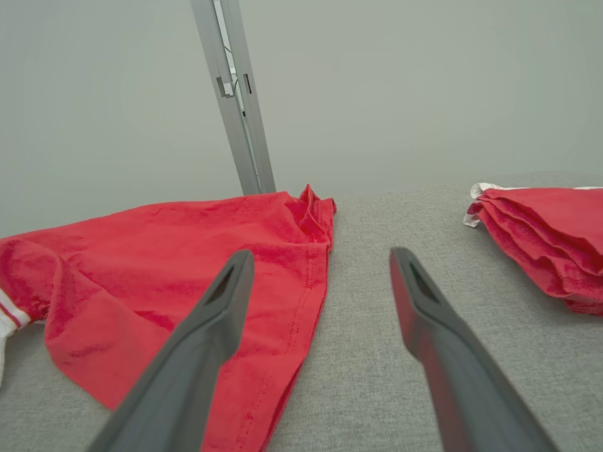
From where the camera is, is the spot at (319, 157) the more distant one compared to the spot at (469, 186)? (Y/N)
Y

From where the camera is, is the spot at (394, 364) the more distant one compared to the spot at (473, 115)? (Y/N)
N

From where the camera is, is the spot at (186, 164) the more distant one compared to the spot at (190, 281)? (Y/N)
Y

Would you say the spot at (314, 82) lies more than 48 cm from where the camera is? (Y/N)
Y

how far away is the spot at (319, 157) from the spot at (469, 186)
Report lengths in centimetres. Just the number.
35.4

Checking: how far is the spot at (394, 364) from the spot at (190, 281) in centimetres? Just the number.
17.6

